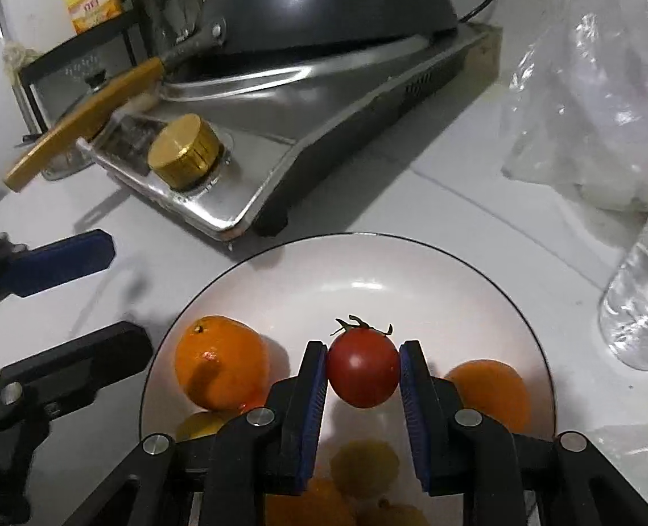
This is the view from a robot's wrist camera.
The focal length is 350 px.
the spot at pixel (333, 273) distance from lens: 18 cm.
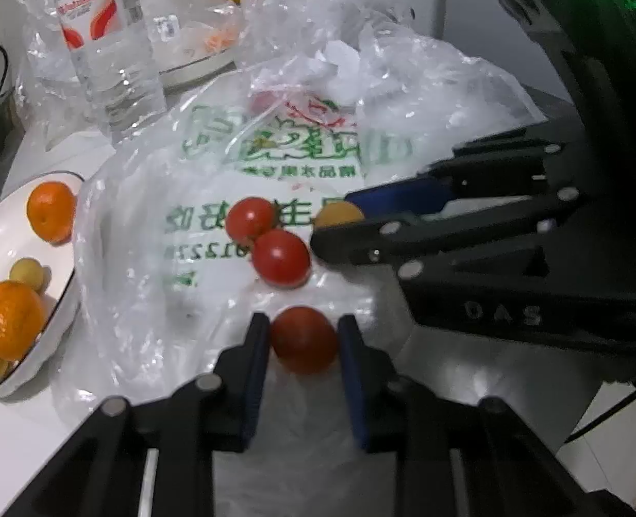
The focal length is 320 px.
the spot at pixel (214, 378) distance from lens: 8 cm.
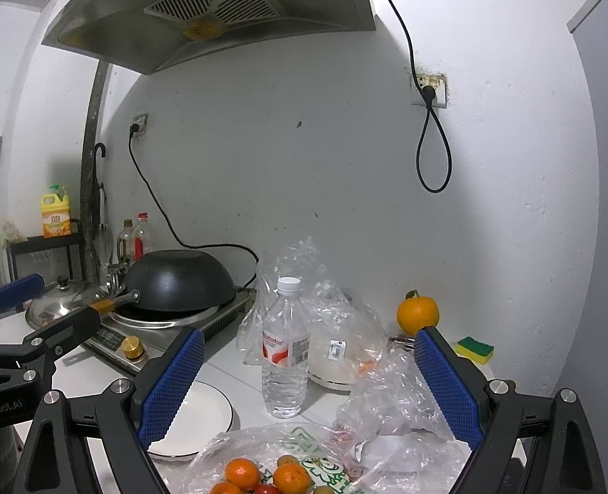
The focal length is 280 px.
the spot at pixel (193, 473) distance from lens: 22 cm.
